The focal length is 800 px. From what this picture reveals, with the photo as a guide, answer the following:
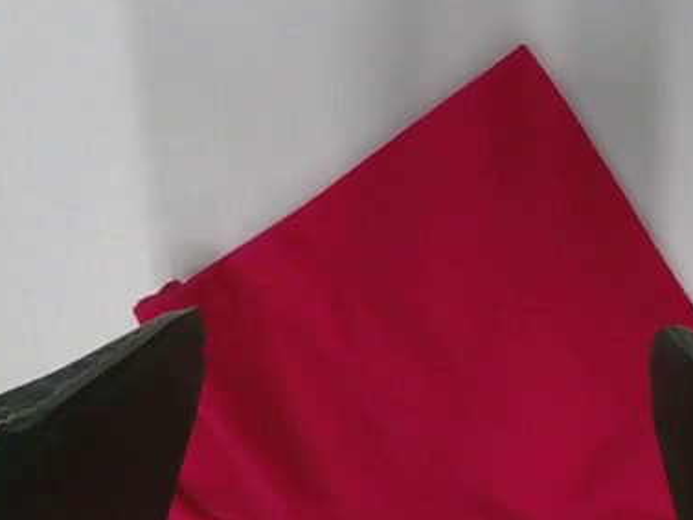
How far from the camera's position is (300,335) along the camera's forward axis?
247mm

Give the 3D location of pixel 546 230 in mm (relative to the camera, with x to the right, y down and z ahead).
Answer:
(56, -8, 217)

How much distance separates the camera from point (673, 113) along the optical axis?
0.20 meters

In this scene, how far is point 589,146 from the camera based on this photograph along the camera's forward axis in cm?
20.9

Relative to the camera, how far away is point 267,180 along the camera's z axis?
24.2 centimetres

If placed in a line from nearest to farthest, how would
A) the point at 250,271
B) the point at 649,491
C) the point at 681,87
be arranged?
the point at 681,87, the point at 649,491, the point at 250,271

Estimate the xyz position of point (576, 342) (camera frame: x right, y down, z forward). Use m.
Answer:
(0.065, 0.023, 0.220)

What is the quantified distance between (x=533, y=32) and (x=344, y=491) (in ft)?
0.49

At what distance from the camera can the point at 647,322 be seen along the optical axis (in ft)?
0.70

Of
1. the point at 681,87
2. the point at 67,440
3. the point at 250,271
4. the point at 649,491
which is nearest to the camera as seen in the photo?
the point at 67,440

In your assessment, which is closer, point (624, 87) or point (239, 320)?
point (624, 87)

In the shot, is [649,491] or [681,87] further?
[649,491]

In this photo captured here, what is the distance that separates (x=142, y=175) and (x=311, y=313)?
0.07 meters

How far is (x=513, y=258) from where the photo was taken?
0.726ft

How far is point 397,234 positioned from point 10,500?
15.5cm

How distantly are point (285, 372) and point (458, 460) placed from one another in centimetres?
6.0

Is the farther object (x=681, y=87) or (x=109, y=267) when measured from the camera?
(x=109, y=267)

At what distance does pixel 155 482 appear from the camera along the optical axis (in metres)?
0.13

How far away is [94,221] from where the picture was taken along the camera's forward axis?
26.5 centimetres

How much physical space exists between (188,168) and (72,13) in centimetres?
5.9

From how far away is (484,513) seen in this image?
239 millimetres

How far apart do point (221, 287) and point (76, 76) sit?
7.9 centimetres

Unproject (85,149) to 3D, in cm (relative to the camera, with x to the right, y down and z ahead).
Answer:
(-8.1, -3.5, 26.0)
